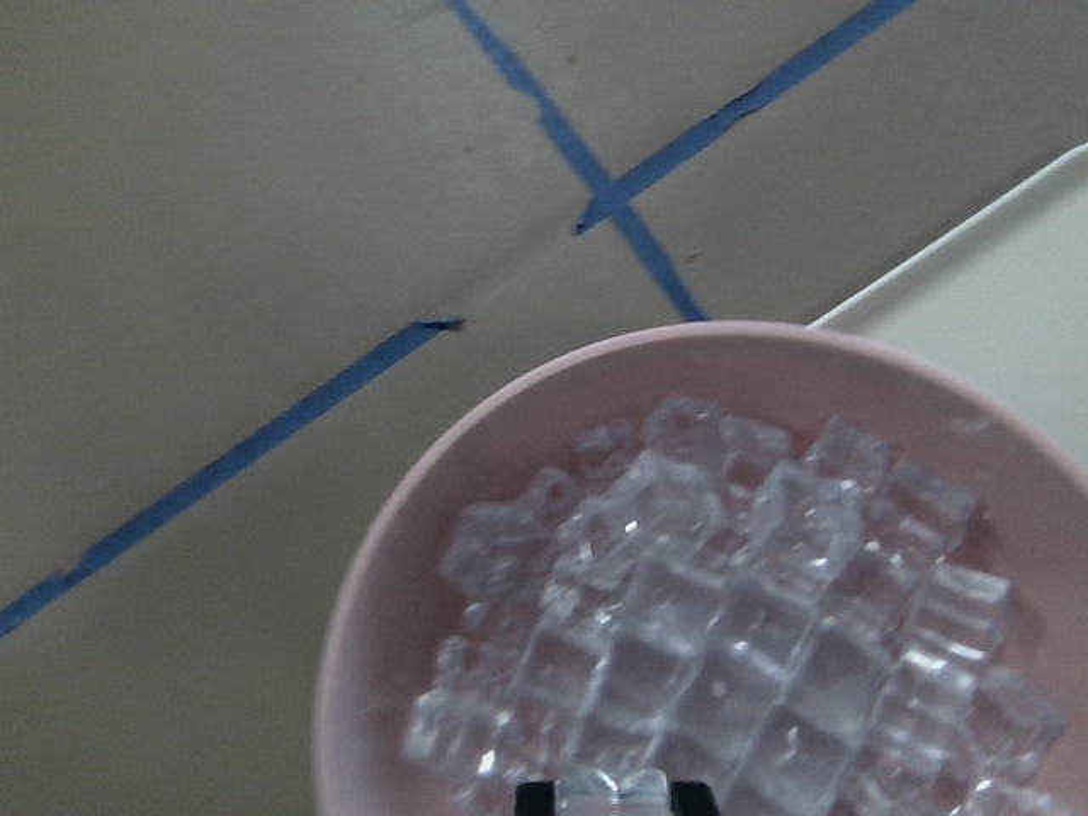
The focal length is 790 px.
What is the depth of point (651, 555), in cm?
22.6
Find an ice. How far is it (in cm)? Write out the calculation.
Position in the image: (1017, 721)
Endpoints: (986, 758), (1034, 686)
Span in the image = √((1034 − 986)² + (758 − 686)²) = 87 px
Actual span ≈ 2.4 cm
Distance from the camera = focal length × actual span / span in the image = 790 × 2.4 / 87 = 21.8 cm
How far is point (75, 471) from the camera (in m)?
0.326
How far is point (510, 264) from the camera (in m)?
0.309
